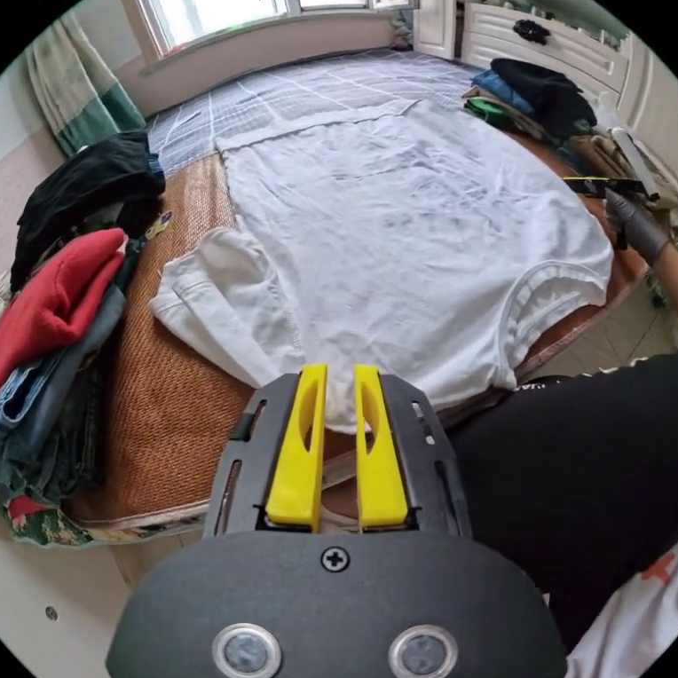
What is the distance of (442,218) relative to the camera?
71.3 cm

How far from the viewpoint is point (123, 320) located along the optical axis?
2.097 feet

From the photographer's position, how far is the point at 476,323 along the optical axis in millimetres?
546

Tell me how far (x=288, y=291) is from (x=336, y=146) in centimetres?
84.6

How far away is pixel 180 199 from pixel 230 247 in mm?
654

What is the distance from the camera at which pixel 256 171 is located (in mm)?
923

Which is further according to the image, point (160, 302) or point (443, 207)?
point (443, 207)

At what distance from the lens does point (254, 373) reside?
0.487m

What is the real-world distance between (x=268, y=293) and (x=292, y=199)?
405 mm

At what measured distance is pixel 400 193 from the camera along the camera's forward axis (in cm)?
78.2

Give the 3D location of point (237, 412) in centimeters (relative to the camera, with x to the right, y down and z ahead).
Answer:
(-22.4, 15.7, 50.7)

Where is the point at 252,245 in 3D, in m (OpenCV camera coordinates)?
(-0.234, -0.259, 0.643)

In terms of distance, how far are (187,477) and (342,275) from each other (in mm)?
612

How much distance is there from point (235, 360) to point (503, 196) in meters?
1.084

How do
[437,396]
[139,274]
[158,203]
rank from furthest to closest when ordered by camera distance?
[158,203]
[139,274]
[437,396]

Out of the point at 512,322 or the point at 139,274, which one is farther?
the point at 139,274

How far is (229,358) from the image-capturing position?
0.517 m

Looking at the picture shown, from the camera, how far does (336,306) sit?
581 millimetres

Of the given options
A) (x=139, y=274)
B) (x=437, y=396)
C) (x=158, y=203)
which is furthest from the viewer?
(x=158, y=203)

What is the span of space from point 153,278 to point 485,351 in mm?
1010

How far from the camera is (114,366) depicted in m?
0.568

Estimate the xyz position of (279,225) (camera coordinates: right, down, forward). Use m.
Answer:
(-0.180, -0.346, 0.716)

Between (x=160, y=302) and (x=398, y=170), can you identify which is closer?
(x=160, y=302)
